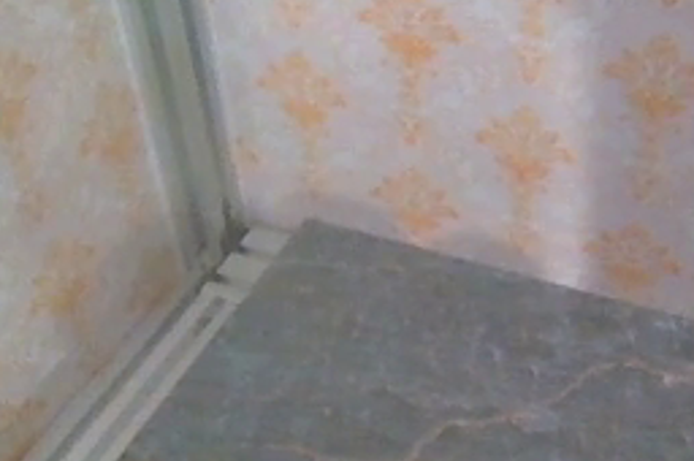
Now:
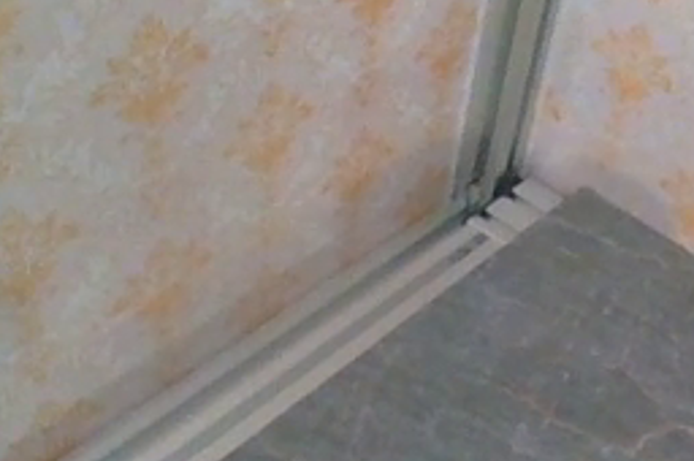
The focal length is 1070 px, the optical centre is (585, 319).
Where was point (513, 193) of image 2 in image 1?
[242, 246]
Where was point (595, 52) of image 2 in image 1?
[263, 90]
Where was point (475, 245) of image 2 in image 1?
[214, 311]
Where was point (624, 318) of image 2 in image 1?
[374, 335]
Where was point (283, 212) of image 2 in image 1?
out of view
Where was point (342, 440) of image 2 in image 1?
out of view
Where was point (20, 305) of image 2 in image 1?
out of view
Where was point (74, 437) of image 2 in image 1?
out of view
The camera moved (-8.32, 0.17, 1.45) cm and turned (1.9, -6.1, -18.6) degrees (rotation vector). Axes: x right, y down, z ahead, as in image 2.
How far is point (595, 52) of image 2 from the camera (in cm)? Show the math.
In image 1: (263, 90)
Lens distortion: small
Corrected for the turn = (263, 90) rotated by (-1.9, 6.1, 18.6) degrees = (465, 61)
Disparity in x = 465 - 595 = -130 px
Pixels from centre = 465 - 585 = -120 px
Depth = (focal length × move right - pixels from centre × move ahead) / disparity = (1070 × (-8.32) - (-120) × 1.45) / (-130) = (-8902.4 - (-174)) / (-130) = -8728.4 / (-130) = 67.1 cm
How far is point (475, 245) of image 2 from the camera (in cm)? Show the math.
In image 1: (214, 311)
Lens distortion: small
Corrected for the turn = (214, 311) rotated by (-1.9, 6.1, 18.6) degrees = (351, 249)
Disparity in x = 351 - 475 = -124 px
Pixels from centre = 351 - 585 = -234 px
Depth = (focal length × move right - pixels from centre × move ahead) / disparity = (1070 × (-8.32) - (-234) × 1.45) / (-124) = (-8902.4 - (-339.3)) / (-124) = -8563.1 / (-124) = 69.1 cm
